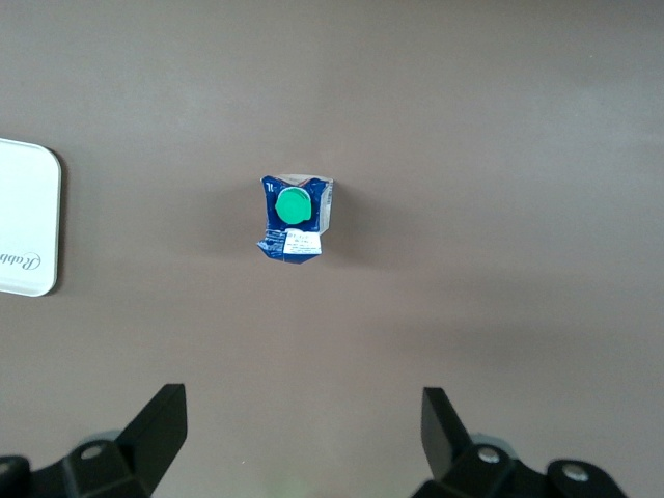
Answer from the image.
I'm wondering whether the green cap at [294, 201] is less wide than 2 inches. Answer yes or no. Yes
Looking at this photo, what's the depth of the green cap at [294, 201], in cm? Approximately 36.9 centimetres
